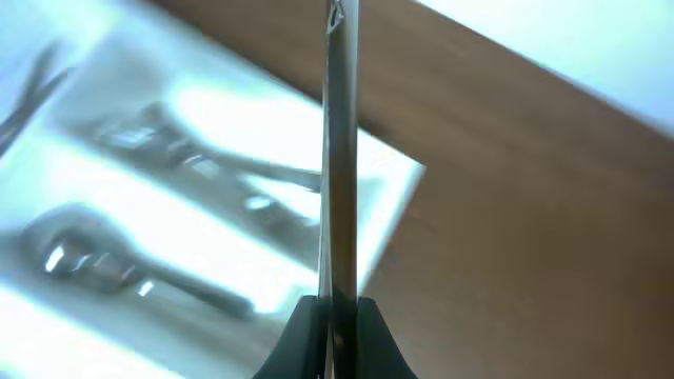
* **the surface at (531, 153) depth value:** 36.0 centimeters.
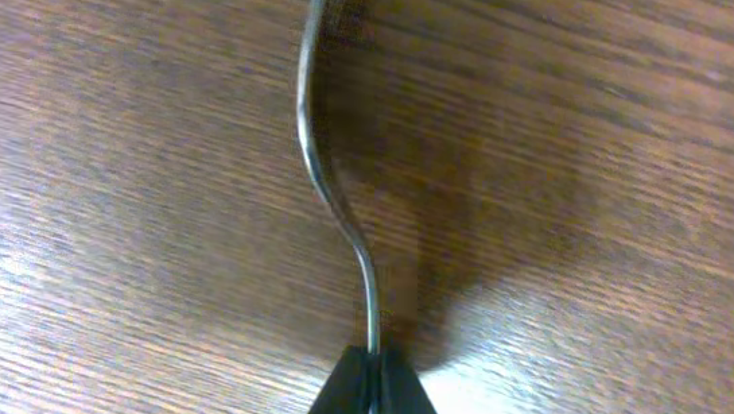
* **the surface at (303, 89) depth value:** 8.9 centimeters.
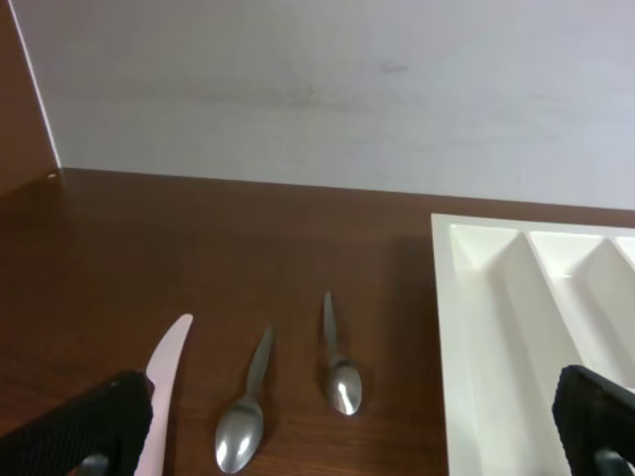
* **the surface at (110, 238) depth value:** 51.6 centimeters.
